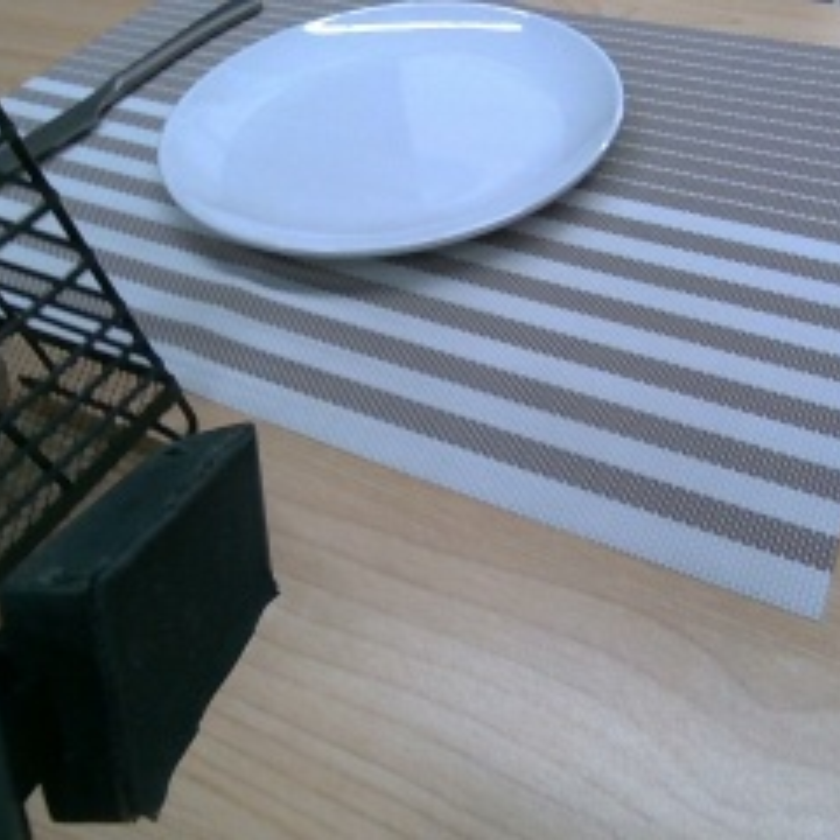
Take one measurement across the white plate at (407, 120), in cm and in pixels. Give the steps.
Real size ≈ 19.7 cm
Opposite edges: (163, 167), (622, 90)
Size in pixels = sqrt((622 - 163)^2 + (167 - 90)^2) = 465 px
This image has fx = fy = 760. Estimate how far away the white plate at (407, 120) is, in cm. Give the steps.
Depth = focal length * real size / size in pixels = 760 * 19.7 / 465 = 32.2 cm
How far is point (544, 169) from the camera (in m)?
0.310
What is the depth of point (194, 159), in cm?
32.6
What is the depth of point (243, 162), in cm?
33.2
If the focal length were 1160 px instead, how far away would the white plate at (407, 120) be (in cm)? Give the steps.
Depth = focal length * real size / size in pixels = 1160 * 19.7 / 465 = 49.1 cm
